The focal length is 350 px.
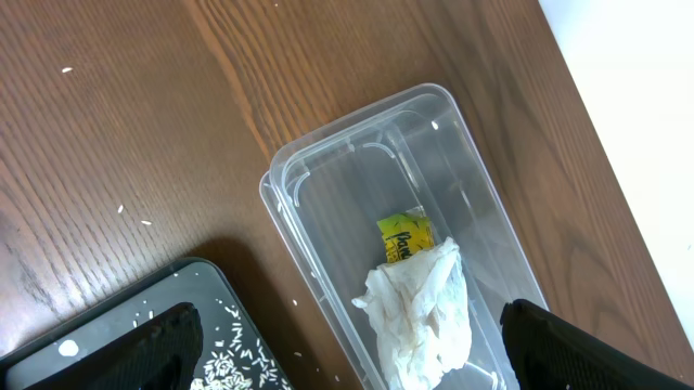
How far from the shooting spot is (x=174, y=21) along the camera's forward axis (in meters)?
0.29

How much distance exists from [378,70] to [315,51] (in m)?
0.06

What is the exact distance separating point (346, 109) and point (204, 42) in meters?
0.14

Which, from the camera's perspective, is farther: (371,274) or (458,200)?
(458,200)

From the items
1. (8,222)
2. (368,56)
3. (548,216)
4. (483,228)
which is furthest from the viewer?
(548,216)

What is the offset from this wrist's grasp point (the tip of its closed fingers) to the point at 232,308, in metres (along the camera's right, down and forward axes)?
(-0.095, 0.060, 0.197)

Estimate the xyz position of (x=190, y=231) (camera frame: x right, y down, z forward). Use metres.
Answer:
(-0.130, 0.029, 0.289)

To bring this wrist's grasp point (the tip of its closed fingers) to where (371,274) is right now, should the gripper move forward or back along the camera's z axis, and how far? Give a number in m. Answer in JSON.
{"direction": "forward", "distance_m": 0.202}

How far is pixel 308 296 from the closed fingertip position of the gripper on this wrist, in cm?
22.8

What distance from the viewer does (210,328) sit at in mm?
287

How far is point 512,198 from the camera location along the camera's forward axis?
0.38 meters

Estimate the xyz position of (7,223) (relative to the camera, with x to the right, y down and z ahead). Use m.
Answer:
(-0.251, 0.020, 0.257)

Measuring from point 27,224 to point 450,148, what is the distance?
0.36m

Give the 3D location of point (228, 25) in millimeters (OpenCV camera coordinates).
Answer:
(-104, -148, 304)

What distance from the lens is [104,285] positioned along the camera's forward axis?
0.890ft

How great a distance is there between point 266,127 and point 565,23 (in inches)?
13.67

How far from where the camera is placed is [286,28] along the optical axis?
1.043ft

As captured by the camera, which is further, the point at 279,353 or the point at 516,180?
the point at 516,180

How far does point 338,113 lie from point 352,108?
15mm

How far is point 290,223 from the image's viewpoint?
0.31 metres

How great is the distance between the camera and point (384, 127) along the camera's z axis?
1.090 ft

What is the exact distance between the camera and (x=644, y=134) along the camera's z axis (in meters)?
0.37

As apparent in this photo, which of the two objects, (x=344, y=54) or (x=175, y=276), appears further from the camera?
(x=344, y=54)

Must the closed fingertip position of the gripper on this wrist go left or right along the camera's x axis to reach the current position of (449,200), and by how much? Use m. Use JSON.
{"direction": "right", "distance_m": 0.102}

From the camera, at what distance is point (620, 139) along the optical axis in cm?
39.3

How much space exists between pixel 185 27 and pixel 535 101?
1.182 feet

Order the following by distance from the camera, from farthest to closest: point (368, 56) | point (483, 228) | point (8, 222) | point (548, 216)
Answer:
point (548, 216) → point (483, 228) → point (368, 56) → point (8, 222)
